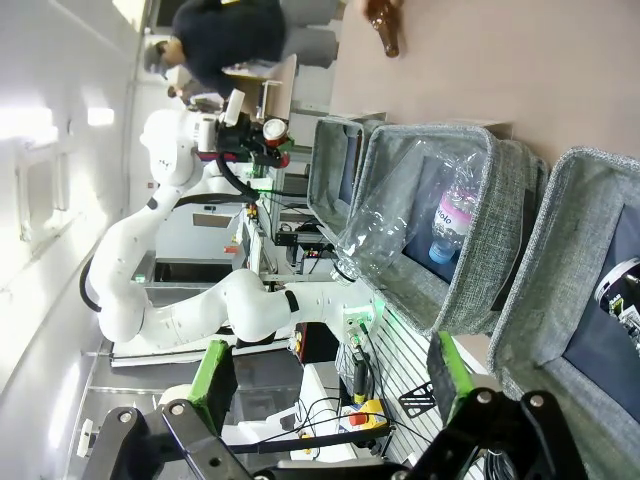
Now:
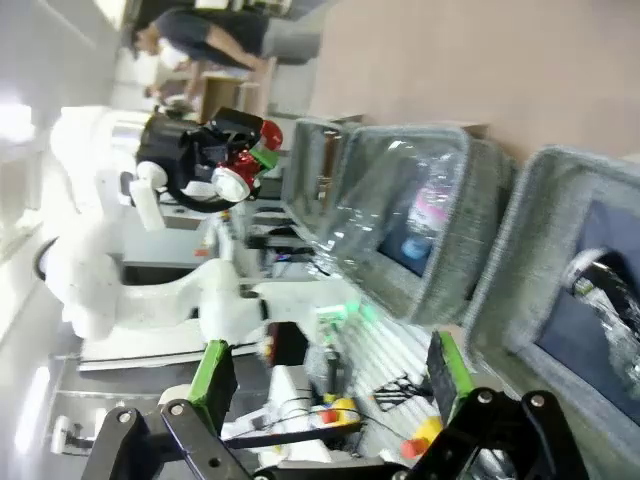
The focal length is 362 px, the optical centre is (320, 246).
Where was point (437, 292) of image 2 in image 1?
[462, 303]
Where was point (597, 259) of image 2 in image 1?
[629, 271]
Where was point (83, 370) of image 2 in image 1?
[115, 366]
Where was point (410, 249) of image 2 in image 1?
[435, 253]
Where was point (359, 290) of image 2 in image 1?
[383, 297]
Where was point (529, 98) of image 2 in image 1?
[556, 93]
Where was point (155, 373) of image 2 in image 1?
[186, 369]
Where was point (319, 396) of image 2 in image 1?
[349, 396]
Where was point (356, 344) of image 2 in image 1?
[385, 344]
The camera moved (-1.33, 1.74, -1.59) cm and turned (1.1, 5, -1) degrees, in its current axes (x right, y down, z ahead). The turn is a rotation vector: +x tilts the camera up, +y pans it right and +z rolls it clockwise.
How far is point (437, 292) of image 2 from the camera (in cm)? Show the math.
Same point in image 1: (462, 303)
Lens distortion: too large to triangulate
Estimated depth ≈ 36.4 cm
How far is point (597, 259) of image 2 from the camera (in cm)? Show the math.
Same point in image 1: (629, 271)
Lens distortion: too large to triangulate
Estimated depth ≈ 23.6 cm
